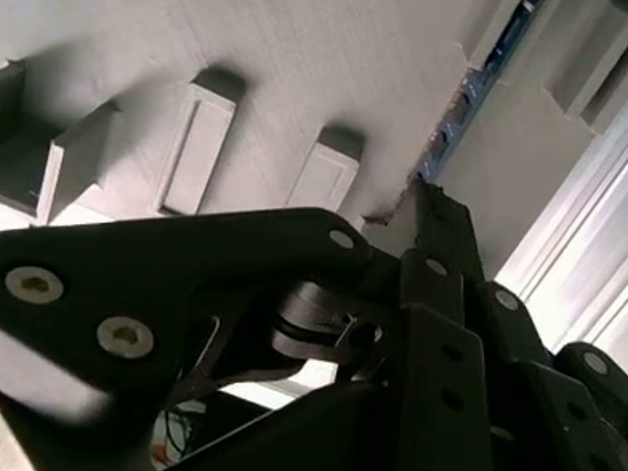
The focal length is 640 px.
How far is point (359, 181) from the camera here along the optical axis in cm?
24.3

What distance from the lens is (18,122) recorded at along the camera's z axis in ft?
0.815

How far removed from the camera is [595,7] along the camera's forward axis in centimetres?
20.2

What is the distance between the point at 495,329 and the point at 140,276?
6.4 cm

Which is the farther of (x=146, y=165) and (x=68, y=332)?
(x=146, y=165)

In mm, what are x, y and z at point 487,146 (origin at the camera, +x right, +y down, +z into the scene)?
(64, -33, 230)

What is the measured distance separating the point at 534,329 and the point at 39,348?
0.088 meters

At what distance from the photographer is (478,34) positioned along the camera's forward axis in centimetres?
20.2

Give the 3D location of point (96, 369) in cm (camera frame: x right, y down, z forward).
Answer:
(-2.4, 1.5, 7.2)

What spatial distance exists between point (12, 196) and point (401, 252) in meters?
0.151

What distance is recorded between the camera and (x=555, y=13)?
0.205 meters

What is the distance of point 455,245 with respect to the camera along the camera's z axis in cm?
13.9

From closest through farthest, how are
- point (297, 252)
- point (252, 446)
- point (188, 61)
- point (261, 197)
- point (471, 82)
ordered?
point (252, 446), point (297, 252), point (471, 82), point (188, 61), point (261, 197)

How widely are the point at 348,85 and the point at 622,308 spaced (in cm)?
15.3

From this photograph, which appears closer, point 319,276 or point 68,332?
point 68,332

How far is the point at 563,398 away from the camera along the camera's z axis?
9.4 cm

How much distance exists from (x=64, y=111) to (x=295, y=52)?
90 mm

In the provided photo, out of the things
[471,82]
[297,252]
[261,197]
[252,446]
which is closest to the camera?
[252,446]

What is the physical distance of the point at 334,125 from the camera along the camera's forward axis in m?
0.234

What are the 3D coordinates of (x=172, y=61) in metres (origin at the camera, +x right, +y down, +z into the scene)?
(-0.049, -0.060, 0.231)

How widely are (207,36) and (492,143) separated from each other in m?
0.107

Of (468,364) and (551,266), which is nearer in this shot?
(468,364)

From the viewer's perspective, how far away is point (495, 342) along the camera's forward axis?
112 mm
